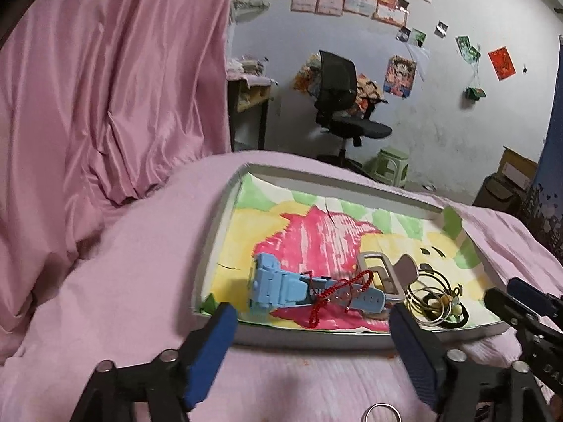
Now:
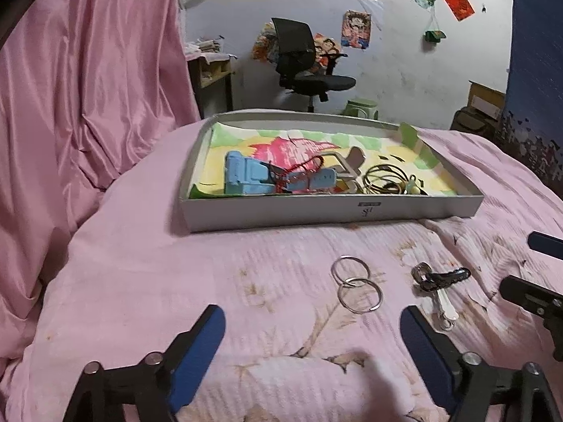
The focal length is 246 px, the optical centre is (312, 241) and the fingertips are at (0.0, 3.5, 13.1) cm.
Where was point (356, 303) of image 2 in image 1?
out of view
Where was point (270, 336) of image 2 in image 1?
out of view
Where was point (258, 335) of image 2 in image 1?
out of view
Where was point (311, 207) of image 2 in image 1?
[347, 341]
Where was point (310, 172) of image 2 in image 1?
[356, 292]
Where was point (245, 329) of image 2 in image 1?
out of view
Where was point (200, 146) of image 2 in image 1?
[224, 210]
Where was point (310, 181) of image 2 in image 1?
[353, 300]
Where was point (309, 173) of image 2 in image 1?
[354, 293]
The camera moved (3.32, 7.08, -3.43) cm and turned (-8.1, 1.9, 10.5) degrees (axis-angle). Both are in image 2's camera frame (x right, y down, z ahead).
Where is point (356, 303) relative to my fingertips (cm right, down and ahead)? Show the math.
Match in image 1: out of view, so can't triangulate
Estimated depth ≈ 15.8 cm
Right of the camera = (x - centre x) · depth / focal length = (356 - 312) · 15.8 / 246 = 2.8 cm
Down from the camera = (y - centre y) · depth / focal length = (303 - 241) · 15.8 / 246 = 4.0 cm
From the fingertips = (right, down, depth) - fingertips = (2.8, 4.0, 15.8) - (0.0, 3.5, 13.1) = (2.8, 0.5, 2.7) cm
If I closed now, would that point be between the fingertips? no
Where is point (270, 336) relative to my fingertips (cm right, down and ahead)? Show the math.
Match in image 1: out of view, so can't triangulate
Estimated depth ≈ 12.4 cm
Right of the camera ≈ -2.3 cm
Down from the camera ≈ 5.1 cm
From the fingertips = (right, down, depth) - fingertips = (-2.3, 5.1, 12.4) - (0.0, 3.5, 13.1) = (-2.3, 1.6, -0.7) cm
If I closed now, would that point be between the fingertips? maybe
